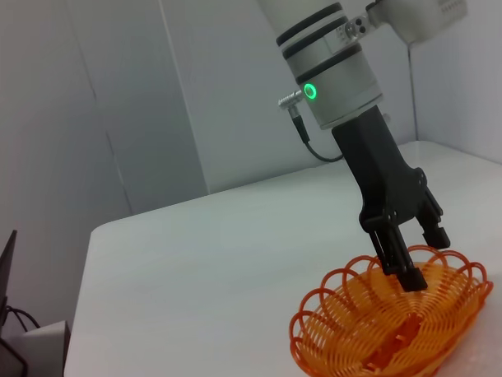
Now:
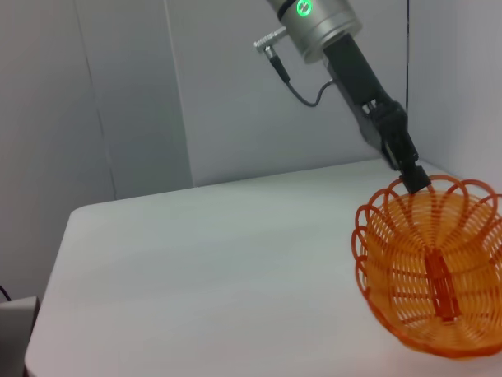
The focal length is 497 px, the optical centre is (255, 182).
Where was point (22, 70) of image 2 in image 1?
[27, 99]
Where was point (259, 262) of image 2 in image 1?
[283, 259]
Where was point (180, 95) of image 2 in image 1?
[185, 104]
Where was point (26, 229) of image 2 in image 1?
[47, 255]
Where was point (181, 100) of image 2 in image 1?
[187, 109]
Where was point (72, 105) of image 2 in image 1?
[79, 128]
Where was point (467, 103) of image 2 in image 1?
[472, 78]
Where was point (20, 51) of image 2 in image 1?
[23, 80]
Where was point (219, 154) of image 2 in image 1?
[230, 158]
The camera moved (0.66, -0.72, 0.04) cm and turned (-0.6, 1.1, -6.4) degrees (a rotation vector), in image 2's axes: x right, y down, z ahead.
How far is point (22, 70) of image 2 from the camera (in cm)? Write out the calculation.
Match in image 1: (27, 99)
Lens distortion: small
With the camera's turn undone = (27, 99) rotated by (0.6, -1.1, 6.4) degrees = (26, 67)
Parallax in x = 26 - 22 = 4 px, too small to triangulate
Estimated depth: about 107.1 cm
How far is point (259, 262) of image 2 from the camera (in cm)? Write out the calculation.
Match in image 1: (283, 259)
Lens distortion: small
With the camera's turn undone = (283, 259) rotated by (0.6, -1.1, 6.4) degrees = (265, 256)
Parallax in x = 265 - 259 = 6 px, too small to triangulate
Estimated depth: about 57.7 cm
